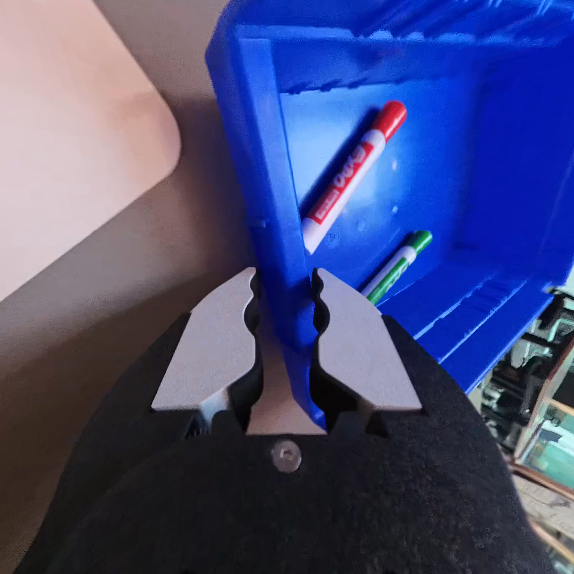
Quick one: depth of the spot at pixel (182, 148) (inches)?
4.7 inches
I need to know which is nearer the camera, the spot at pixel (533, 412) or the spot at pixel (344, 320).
The spot at pixel (344, 320)
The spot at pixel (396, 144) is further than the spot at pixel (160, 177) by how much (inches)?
2.9 inches
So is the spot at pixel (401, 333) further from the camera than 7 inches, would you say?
No
